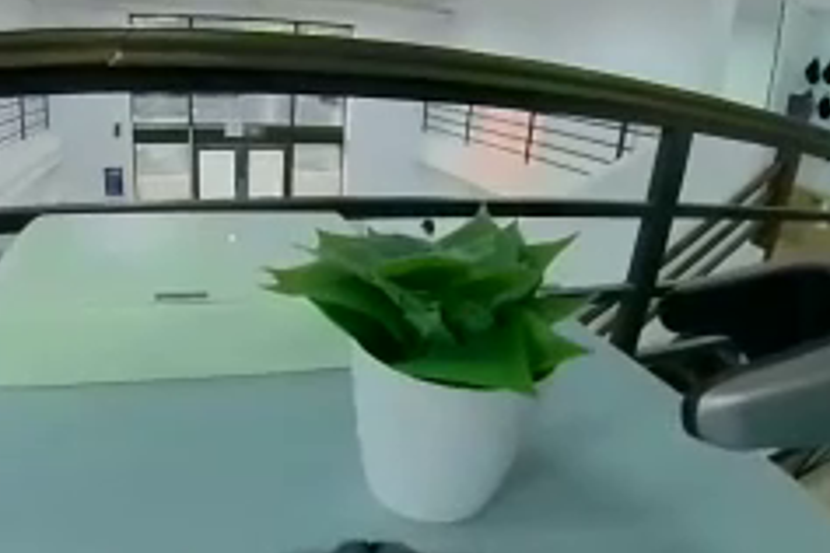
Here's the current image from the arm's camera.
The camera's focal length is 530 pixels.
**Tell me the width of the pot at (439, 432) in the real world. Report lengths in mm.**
The estimated width of the pot at (439, 432) is 82 millimetres.

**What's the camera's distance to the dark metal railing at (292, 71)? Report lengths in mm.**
Looking through the camera, the dark metal railing at (292, 71) is about 637 millimetres away.

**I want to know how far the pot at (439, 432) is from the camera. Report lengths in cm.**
The depth of the pot at (439, 432) is 23.5 centimetres.

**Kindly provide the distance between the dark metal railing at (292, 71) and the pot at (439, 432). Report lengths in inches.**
The distance from the dark metal railing at (292, 71) to the pot at (439, 432) is 21.2 inches.

